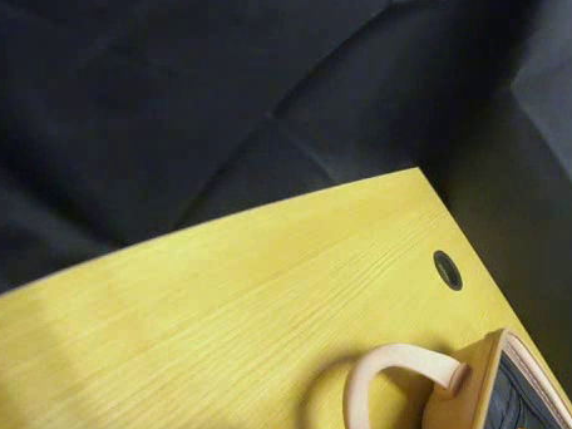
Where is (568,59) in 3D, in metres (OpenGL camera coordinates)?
(0.325, 0.245, -0.376)

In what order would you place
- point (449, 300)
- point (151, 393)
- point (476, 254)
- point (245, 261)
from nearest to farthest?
1. point (151, 393)
2. point (245, 261)
3. point (449, 300)
4. point (476, 254)

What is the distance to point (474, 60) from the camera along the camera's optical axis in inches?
17.67

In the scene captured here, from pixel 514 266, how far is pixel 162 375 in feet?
1.586

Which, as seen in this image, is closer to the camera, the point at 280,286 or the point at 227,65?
the point at 280,286

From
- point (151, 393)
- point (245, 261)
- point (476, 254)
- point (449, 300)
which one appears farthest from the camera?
point (476, 254)

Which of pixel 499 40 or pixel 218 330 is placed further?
pixel 499 40

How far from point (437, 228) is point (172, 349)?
0.371 metres

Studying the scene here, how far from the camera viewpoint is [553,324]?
0.438 metres

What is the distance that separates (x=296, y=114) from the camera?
0.558m

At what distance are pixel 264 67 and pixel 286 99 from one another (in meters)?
0.073

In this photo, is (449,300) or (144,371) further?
(449,300)

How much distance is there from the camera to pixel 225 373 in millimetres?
162

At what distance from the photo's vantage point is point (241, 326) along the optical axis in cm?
18.3

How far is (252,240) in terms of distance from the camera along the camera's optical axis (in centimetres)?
22.1

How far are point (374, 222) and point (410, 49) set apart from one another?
11.88 inches

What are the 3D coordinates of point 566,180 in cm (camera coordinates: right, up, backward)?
(33.8, 6.2, -40.3)

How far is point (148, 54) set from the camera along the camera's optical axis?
0.416 metres

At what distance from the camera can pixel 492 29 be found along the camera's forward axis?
1.384 feet

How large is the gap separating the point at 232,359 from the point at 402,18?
19.13 inches

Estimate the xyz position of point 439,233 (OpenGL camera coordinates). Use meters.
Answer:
(0.180, -0.024, -0.442)

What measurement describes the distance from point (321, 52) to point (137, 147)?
0.920ft

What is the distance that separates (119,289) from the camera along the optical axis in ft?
0.501
